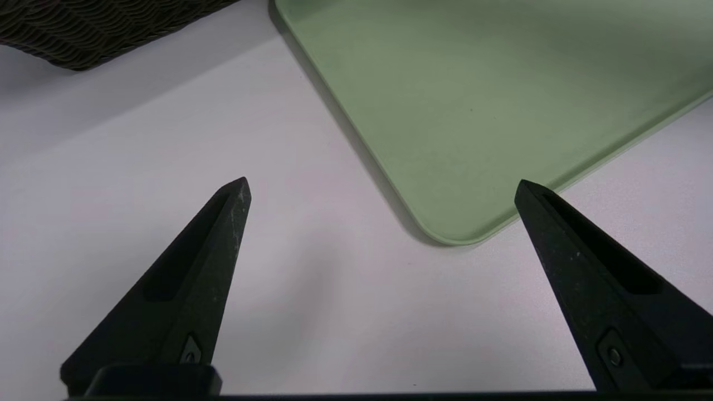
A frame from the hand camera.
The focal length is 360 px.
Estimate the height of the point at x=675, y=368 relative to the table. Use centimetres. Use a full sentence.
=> Measured up from the table, the point at x=675, y=368 is at 18.5 centimeters.
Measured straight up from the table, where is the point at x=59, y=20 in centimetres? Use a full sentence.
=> Relative to the table, the height of the point at x=59, y=20 is 6.0 centimeters.
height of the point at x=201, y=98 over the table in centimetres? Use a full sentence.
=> Relative to the table, the height of the point at x=201, y=98 is 0.0 centimeters.
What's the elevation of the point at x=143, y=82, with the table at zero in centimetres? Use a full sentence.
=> The point at x=143, y=82 is 0.0 centimeters above the table.
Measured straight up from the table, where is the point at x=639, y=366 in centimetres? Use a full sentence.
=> Relative to the table, the height of the point at x=639, y=366 is 17.6 centimeters.
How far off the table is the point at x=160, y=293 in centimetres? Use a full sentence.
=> The point at x=160, y=293 is 17.4 centimeters above the table.
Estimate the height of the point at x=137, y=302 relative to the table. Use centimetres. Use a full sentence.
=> The point at x=137, y=302 is 17.6 centimeters above the table.
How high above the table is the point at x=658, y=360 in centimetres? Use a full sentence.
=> The point at x=658, y=360 is 18.2 centimeters above the table.
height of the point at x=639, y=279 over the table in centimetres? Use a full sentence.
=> Relative to the table, the height of the point at x=639, y=279 is 17.1 centimeters.
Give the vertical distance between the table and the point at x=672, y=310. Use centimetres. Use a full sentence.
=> Measured up from the table, the point at x=672, y=310 is at 17.9 centimeters.
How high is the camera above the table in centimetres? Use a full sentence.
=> The lens's height over the table is 25.2 centimeters.
